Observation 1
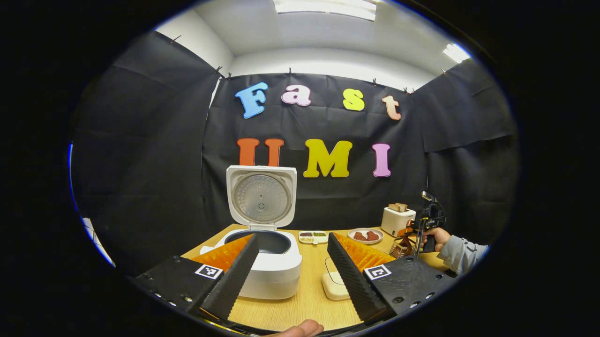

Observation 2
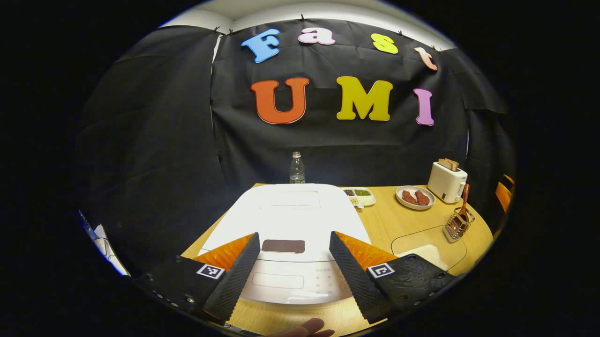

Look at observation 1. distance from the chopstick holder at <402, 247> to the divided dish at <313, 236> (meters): 0.446
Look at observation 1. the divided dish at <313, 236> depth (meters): 0.689
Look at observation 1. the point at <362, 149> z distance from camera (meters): 0.970
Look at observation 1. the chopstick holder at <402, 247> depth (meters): 0.351
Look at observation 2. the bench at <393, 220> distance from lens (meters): 0.403
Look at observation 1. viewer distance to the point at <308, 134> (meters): 0.955
